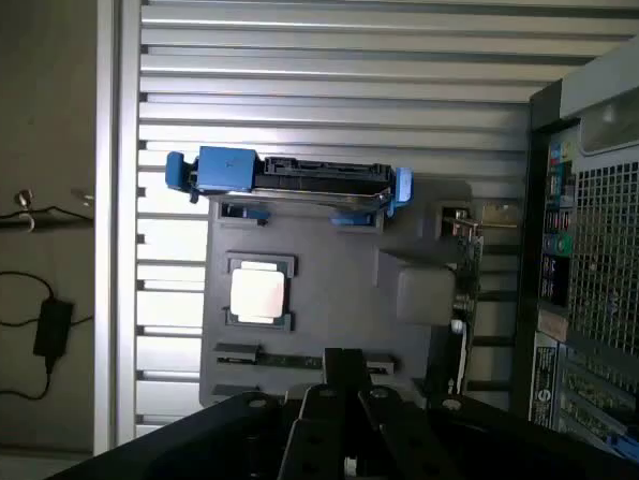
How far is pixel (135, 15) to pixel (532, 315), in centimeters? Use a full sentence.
Pixel (135, 15) and pixel (532, 315) are 41.5 cm apart.
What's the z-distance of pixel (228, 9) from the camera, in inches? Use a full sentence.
From the lens, pixel (228, 9) is about 14.0 in away.
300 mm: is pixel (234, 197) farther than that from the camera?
No
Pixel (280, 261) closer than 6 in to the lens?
No
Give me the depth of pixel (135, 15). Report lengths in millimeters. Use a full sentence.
The distance from the camera to pixel (135, 15) is 354 mm.
